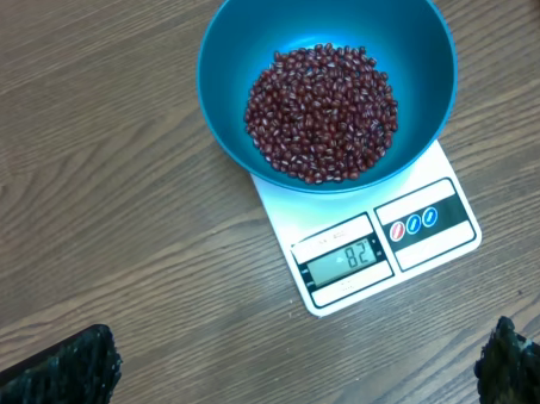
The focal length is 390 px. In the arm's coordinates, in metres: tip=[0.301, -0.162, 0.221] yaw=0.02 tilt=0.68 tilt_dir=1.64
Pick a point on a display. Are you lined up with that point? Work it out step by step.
Display: pixel (348, 258)
Going straight down, the gripper lands at: (313, 314)
Offset right in the picture ≈ 0.028 m
Offset up in the picture ≈ 0.043 m
Picture right, in the arm's axes = (cos(yaw), sin(yaw)) = (cos(0.02), sin(0.02)) = (1.000, 0.020)
Picture up, in the arm's axes = (-sin(yaw), cos(yaw)) = (-0.020, 1.000)
Move = offset right · picture right + offset up · picture up = 0.028 · (1.000, 0.020) + 0.043 · (-0.020, 1.000) = (0.027, 0.044) m
Target = tip + move = (0.301, -0.162) + (0.027, 0.044) = (0.328, -0.118) m
Length of the move = √(0.027² + 0.044²) = 0.052 m
Lined up (within 0.02 m)? 0.052 ≥ 0.02, so no
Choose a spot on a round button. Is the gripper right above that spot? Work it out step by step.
Round button: pixel (430, 213)
Going straight down, the gripper lands at: (313, 314)
Offset right in the picture ≈ 0.094 m
Offset up in the picture ≈ 0.079 m
Picture right, in the arm's axes = (cos(yaw), sin(yaw)) = (cos(0.02), sin(0.02)) = (1.000, 0.020)
Picture up, in the arm's axes = (-sin(yaw), cos(yaw)) = (-0.020, 1.000)
Move = offset right · picture right + offset up · picture up = 0.094 · (1.000, 0.020) + 0.079 · (-0.020, 1.000) = (0.092, 0.081) m
Target = tip + move = (0.301, -0.162) + (0.092, 0.081) = (0.393, -0.081) m
Length of the move = √(0.092² + 0.081²) = 0.123 m
Lined up (within 0.02 m)? 0.123 ≥ 0.02, so no
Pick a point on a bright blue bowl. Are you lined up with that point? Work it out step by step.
Bright blue bowl: pixel (261, 24)
Going straight down, the gripper lands at: (313, 314)
Offset right in the picture ≈ -0.040 m
Offset up in the picture ≈ 0.214 m
Picture right, in the arm's axes = (cos(yaw), sin(yaw)) = (cos(0.02), sin(0.02)) = (1.000, 0.020)
Picture up, in the arm's axes = (-sin(yaw), cos(yaw)) = (-0.020, 1.000)
Move = offset right · picture right + offset up · picture up = -0.040 · (1.000, 0.020) + 0.214 · (-0.020, 1.000) = (-0.044, 0.213) m
Target = tip + move = (0.301, -0.162) + (-0.044, 0.213) = (0.257, 0.051) m
Length of the move = √((-0.044)² + 0.213²) = 0.217 m
Lined up (within 0.02 m)? 0.217 ≥ 0.02, so no
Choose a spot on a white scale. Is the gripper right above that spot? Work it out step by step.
White scale: pixel (367, 237)
Going straight down, the gripper lands at: (313, 314)
Offset right in the picture ≈ 0.043 m
Offset up in the picture ≈ 0.060 m
Picture right, in the arm's axes = (cos(yaw), sin(yaw)) = (cos(0.02), sin(0.02)) = (1.000, 0.020)
Picture up, in the arm's axes = (-sin(yaw), cos(yaw)) = (-0.020, 1.000)
Move = offset right · picture right + offset up · picture up = 0.043 · (1.000, 0.020) + 0.060 · (-0.020, 1.000) = (0.042, 0.061) m
Target = tip + move = (0.301, -0.162) + (0.042, 0.061) = (0.343, -0.101) m
Length of the move = √(0.042² + 0.061²) = 0.074 m
Lined up (within 0.02 m)? 0.074 ≥ 0.02, so no
